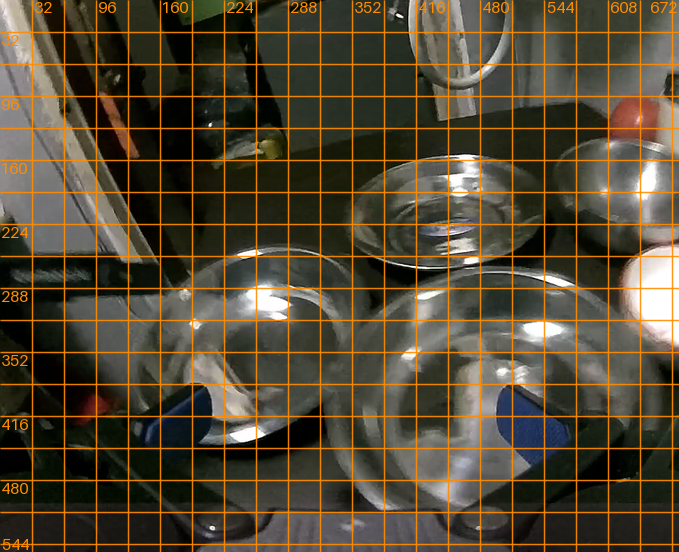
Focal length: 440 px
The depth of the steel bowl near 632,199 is 0.298 metres.
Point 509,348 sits 0.238 metres from the camera.
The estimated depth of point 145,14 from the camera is 1.603 metres.
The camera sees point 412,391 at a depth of 0.238 metres.
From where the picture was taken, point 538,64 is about 0.618 metres away.
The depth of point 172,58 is 1.769 metres.
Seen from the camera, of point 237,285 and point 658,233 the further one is point 237,285.
